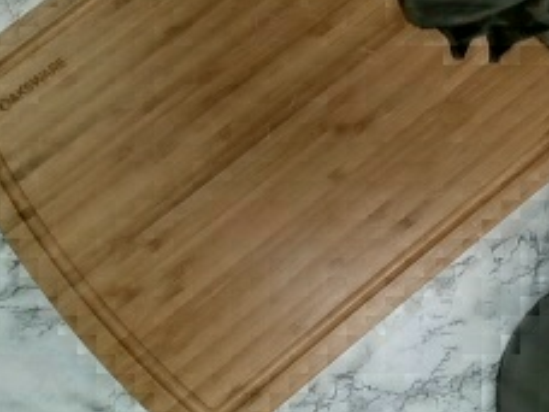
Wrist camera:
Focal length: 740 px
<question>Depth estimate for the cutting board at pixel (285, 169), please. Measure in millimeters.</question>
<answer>approx. 471 mm</answer>
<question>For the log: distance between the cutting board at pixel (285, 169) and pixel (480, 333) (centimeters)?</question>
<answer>approx. 16.3 cm</answer>
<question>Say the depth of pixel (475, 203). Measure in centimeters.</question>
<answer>approx. 45.8 cm</answer>
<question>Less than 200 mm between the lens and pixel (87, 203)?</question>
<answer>no</answer>
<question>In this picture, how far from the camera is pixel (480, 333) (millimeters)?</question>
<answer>approx. 469 mm</answer>
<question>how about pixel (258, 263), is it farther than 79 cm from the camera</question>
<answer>no</answer>
